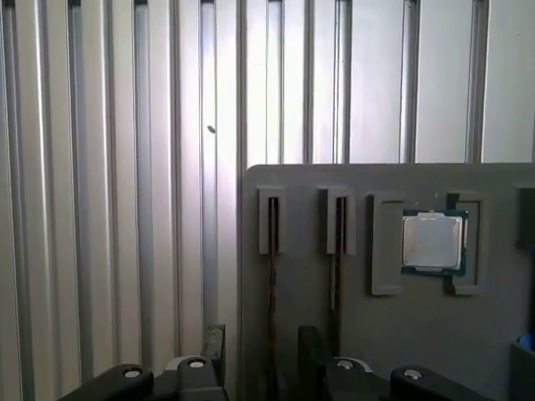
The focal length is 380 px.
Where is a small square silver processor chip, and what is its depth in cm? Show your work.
Pixel: (433, 233)
Opposite edges: (433, 274), (435, 210)
Span in the image = √((435 − 433)² + (274 − 210)²) = 64 px
Physical span ≈ 3.6 cm
Depth = focal length × physical span / span in the image = 380 × 3.6 / 64 = 21.4 cm
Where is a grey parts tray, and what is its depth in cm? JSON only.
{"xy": [386, 318], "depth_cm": 22.4}
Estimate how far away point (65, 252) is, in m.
0.236
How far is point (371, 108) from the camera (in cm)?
22.2
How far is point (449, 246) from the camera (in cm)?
21.0
